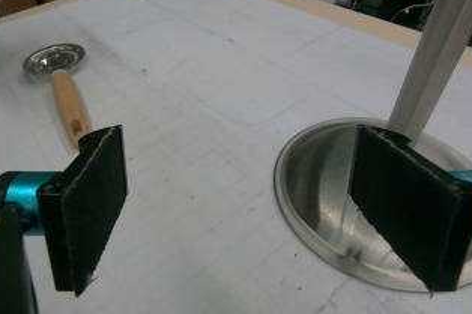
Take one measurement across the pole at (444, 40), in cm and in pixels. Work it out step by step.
Actual span ≈ 1.9 cm
Edge pixels: (424, 30), (462, 50)
Apparent span = √((462 − 424)² + (50 − 30)²) = 43 px
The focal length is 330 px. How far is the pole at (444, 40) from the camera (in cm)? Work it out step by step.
Distance = focal length × actual span / apparent span = 330 × 1.9 / 43 = 14.6 cm
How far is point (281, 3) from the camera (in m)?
0.48
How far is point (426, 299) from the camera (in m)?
0.18
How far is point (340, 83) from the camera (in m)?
0.33
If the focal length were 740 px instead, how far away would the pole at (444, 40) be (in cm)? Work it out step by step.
Distance = focal length × actual span / apparent span = 740 × 1.9 / 43 = 32.7 cm
